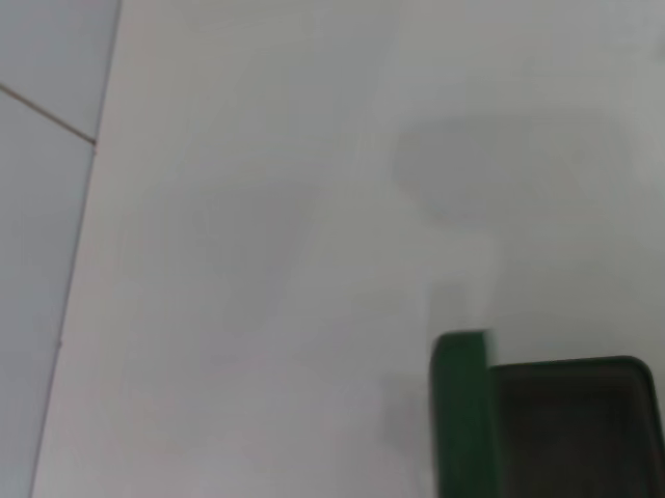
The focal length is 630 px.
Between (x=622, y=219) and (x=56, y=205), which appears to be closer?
(x=622, y=219)

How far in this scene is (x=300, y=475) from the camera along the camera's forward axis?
30.3 cm

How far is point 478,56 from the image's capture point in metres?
0.338

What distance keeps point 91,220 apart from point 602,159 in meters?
0.316

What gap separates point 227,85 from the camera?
41.5 centimetres

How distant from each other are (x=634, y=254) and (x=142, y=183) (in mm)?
296

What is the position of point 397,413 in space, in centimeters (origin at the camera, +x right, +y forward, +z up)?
(3.3, 29.4, -7.5)

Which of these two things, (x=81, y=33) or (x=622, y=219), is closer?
(x=622, y=219)

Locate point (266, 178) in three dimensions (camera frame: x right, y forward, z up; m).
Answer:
(-0.035, 0.374, 0.043)

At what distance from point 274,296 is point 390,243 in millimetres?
70

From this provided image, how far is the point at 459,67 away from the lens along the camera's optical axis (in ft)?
1.117

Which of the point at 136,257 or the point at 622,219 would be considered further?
the point at 136,257

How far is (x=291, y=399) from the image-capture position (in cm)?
32.0

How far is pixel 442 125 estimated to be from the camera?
1.095 feet

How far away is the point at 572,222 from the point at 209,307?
19.8 cm

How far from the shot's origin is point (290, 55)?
0.399 m

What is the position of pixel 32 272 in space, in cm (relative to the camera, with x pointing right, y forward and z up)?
(-17.3, 37.8, -1.2)

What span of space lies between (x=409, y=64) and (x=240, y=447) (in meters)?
0.226

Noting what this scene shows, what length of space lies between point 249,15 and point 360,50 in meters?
0.097

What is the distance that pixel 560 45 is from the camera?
0.319 meters

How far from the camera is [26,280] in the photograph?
1.229 ft
